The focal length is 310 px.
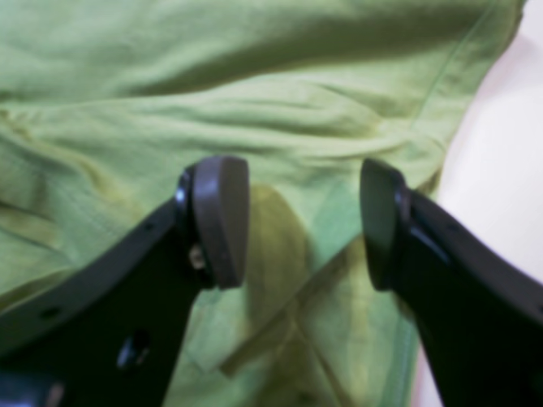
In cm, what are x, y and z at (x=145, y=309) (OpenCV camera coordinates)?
(-2.8, 2.4, 7.3)

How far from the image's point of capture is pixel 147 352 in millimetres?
74

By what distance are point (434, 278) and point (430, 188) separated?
0.207 ft

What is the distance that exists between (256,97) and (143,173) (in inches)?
2.16

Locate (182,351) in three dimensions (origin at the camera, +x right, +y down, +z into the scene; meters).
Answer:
(-0.035, 0.060, 0.128)

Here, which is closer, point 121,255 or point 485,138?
point 121,255

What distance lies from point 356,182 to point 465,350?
7.3cm

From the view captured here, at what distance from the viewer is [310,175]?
0.407ft

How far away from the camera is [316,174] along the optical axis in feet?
0.405

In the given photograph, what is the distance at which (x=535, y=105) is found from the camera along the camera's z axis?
122 mm

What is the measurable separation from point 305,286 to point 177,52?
4.12 inches

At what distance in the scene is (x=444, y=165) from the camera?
0.409 ft

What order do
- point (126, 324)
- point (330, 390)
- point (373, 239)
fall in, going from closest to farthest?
1. point (126, 324)
2. point (373, 239)
3. point (330, 390)

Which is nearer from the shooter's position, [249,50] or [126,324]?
[126,324]

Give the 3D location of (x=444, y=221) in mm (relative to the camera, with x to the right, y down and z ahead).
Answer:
(44, 5, 75)

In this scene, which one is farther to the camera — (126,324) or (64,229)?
(64,229)

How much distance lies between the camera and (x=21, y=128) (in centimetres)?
13.5

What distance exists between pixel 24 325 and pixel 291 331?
94mm

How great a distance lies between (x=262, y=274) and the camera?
0.124m

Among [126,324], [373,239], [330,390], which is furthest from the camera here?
[330,390]

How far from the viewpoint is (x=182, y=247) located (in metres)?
0.086

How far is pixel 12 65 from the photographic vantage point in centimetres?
13.4

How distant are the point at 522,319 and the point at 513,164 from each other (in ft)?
0.341
